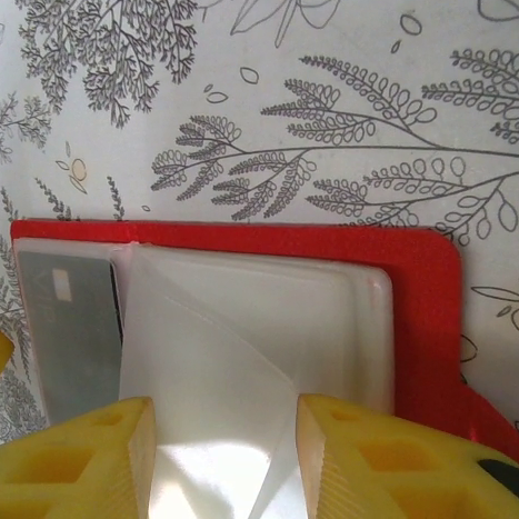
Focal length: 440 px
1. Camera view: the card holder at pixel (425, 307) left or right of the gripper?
right
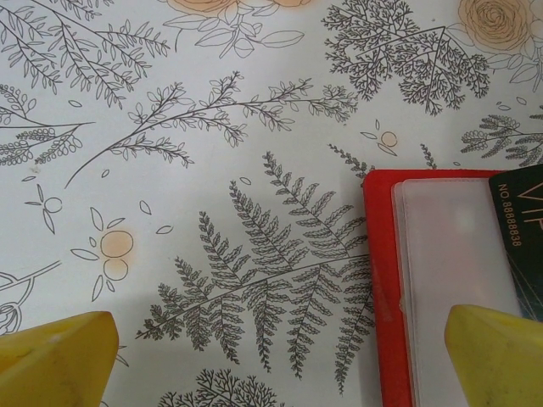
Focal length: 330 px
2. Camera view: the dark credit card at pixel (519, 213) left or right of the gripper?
right
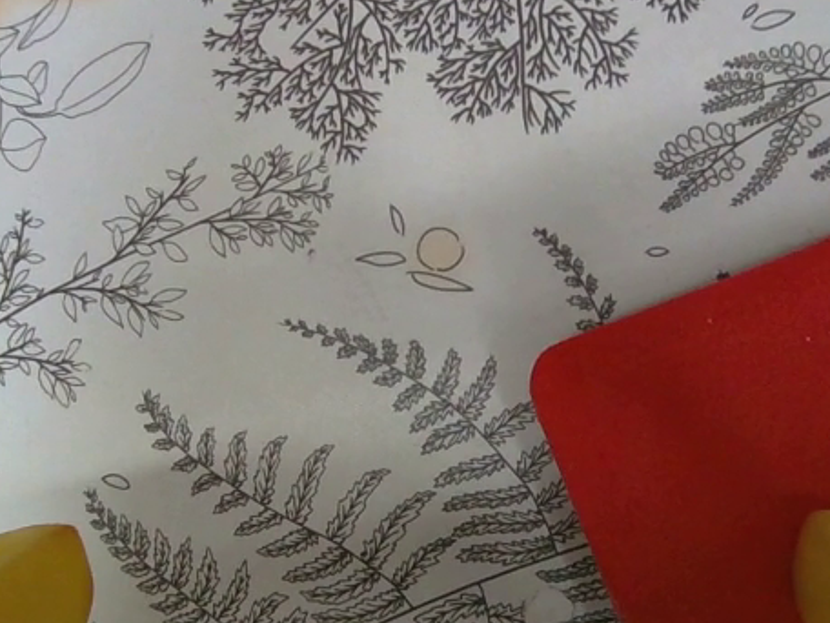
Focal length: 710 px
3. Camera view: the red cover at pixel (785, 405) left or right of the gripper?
right
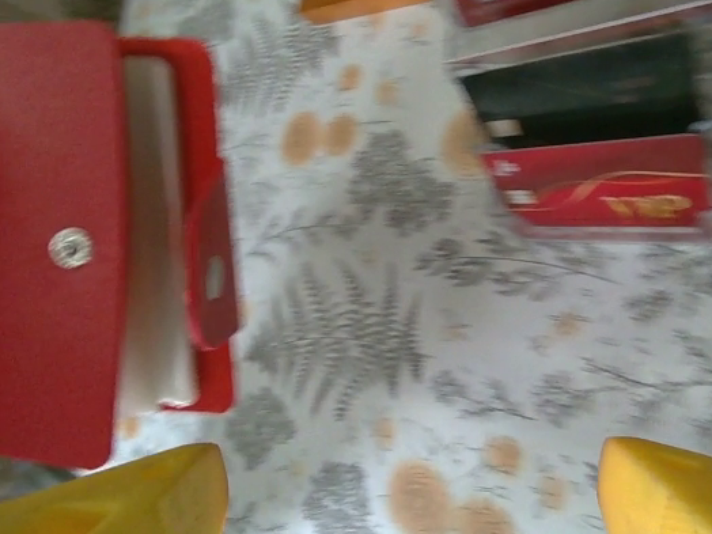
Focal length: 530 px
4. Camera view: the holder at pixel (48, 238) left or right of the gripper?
left
